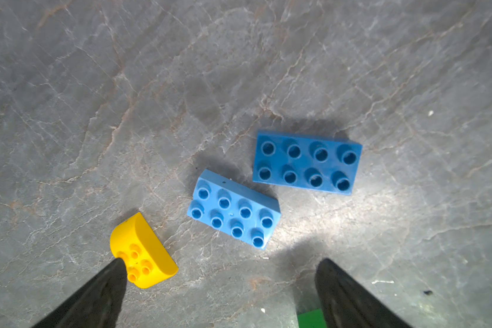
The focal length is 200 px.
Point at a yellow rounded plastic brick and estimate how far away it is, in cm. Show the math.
Position in the image: (144, 250)
Edges: (120, 224), (159, 282)
Apparent size = √((159 - 120)² + (282 - 224)²) = 70 px
Real size ≈ 5.9 cm
Depth = focal length × real size / apparent size = 200 × 5.9 / 70 = 16.9 cm
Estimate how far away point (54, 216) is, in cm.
20.0
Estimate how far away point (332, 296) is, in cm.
8.1
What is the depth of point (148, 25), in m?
0.142
